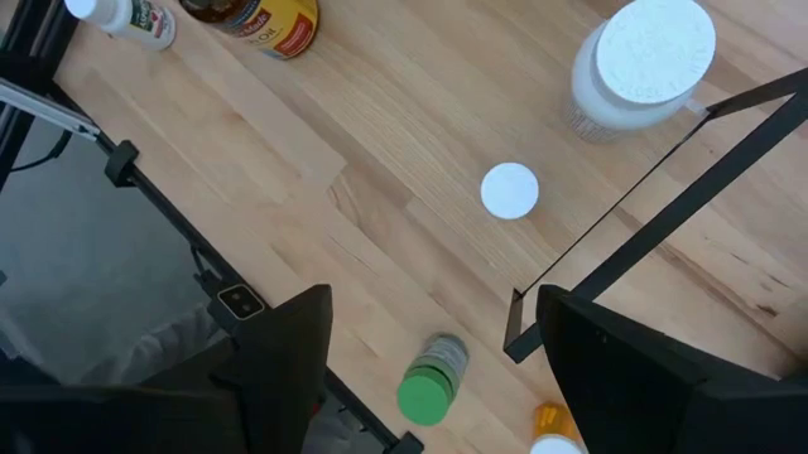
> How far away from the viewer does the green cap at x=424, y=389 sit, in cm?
34 cm or so.
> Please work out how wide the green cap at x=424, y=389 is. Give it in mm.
Approximately 44 mm.
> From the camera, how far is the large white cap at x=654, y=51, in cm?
The large white cap at x=654, y=51 sits about 19 cm away.
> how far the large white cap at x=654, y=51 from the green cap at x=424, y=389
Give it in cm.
Around 28 cm, point to point.
